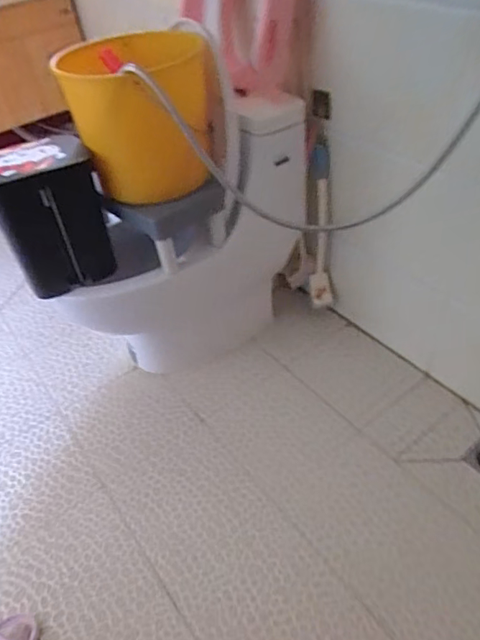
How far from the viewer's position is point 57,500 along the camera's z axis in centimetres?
122.2

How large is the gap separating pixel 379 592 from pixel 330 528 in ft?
0.520

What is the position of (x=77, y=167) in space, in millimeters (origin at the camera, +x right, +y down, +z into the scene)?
(-334, -315, 998)

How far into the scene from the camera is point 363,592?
39.57 inches

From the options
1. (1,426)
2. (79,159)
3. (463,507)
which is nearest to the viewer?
(79,159)

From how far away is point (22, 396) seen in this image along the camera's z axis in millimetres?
1489

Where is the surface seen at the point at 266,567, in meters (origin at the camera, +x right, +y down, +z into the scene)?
(0.059, 0.543, 1.058)

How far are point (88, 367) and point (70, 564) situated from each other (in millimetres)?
610

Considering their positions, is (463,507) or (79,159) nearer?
(79,159)

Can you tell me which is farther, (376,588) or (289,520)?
(289,520)

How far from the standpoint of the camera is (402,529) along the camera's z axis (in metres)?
1.097

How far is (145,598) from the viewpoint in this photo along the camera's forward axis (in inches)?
40.94

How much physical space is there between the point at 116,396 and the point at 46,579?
0.508 m

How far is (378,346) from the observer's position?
1472 mm

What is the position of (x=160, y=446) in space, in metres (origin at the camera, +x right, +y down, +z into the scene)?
(-0.216, 0.344, 1.317)

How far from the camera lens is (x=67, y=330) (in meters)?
1.682

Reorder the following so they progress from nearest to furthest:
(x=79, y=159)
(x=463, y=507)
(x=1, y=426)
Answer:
(x=79, y=159), (x=463, y=507), (x=1, y=426)

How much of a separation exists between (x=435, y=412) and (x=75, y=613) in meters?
1.003

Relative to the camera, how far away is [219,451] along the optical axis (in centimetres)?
129.1

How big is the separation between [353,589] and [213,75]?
1.139m

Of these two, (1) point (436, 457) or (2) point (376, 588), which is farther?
(1) point (436, 457)

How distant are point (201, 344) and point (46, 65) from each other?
1289 millimetres

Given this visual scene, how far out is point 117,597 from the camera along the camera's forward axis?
3.436 feet
